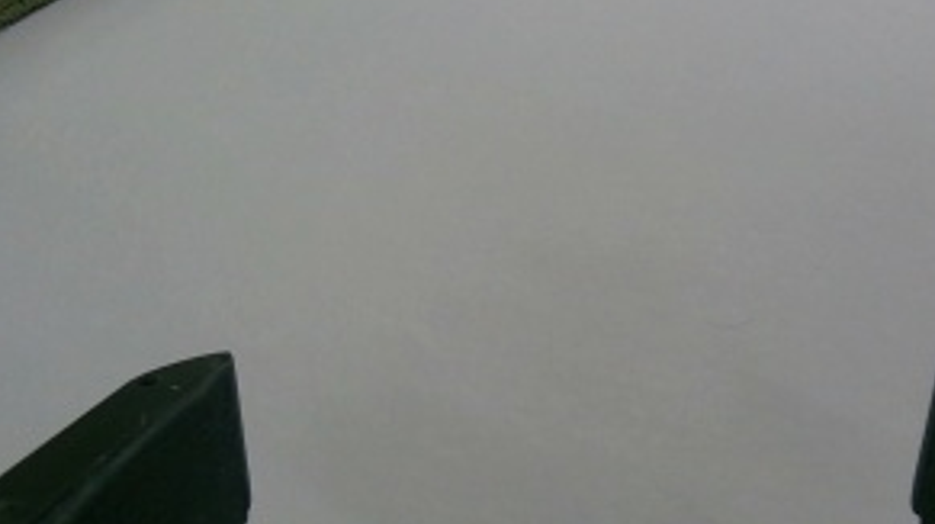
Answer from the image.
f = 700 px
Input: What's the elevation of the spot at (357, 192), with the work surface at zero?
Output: approximately 0.000 m
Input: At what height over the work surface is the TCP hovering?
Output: approximately 0.086 m
